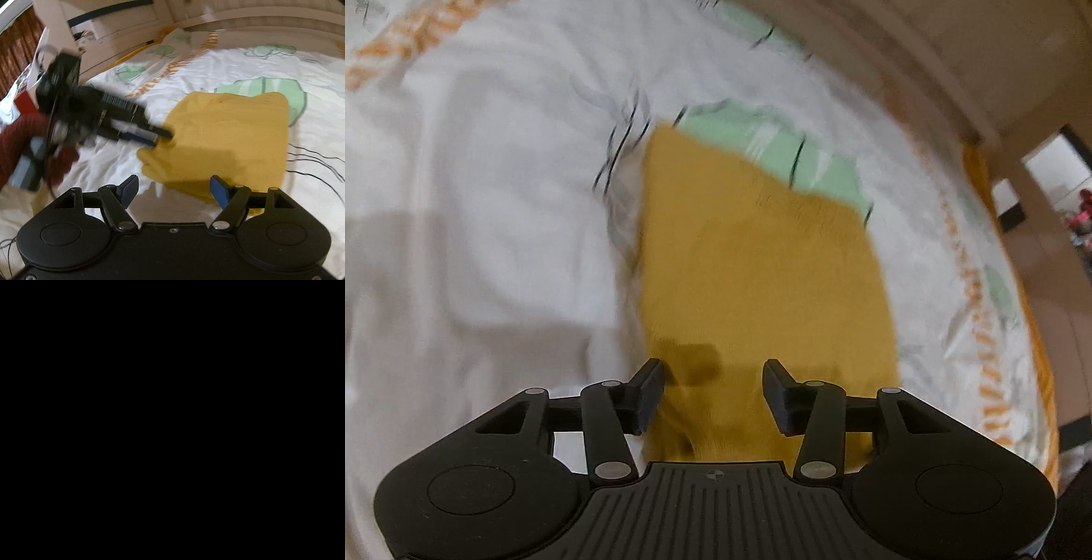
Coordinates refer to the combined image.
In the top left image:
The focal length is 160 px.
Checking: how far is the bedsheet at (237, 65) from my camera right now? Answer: 47.7 cm
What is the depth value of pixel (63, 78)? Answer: 13.0 cm
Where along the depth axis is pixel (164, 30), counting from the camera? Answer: 101.4 cm
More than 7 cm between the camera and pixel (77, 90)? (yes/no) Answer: Yes
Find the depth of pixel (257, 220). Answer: 5.5 cm
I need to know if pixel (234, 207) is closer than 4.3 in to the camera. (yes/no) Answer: Yes
